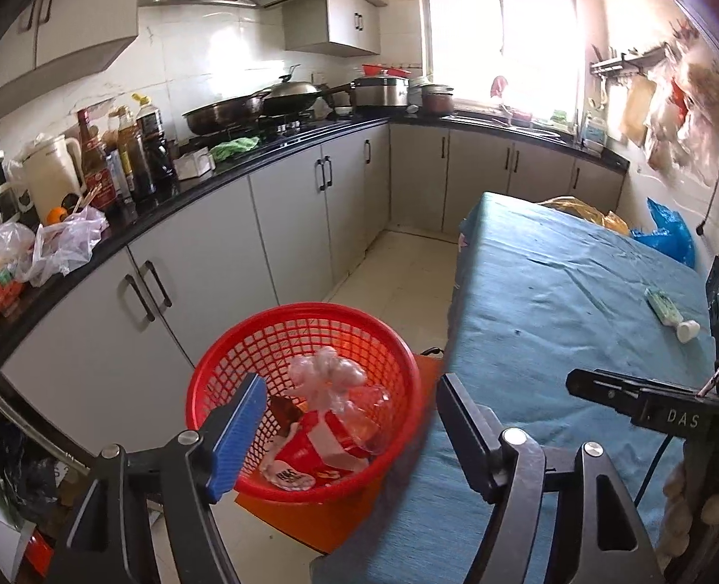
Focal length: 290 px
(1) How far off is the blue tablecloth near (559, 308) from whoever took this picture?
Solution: 30.4 centimeters
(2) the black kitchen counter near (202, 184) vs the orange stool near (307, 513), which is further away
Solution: the black kitchen counter
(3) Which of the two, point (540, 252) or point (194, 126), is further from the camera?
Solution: point (194, 126)
